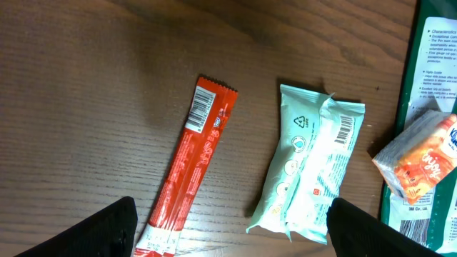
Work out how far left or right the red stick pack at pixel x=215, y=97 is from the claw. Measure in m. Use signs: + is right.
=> -0.011
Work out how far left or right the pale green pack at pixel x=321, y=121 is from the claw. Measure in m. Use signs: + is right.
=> 0.073
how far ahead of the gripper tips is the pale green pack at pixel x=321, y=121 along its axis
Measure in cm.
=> 9.6
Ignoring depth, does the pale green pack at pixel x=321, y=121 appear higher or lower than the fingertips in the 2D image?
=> higher
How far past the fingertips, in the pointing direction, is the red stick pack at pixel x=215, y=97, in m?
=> 0.101
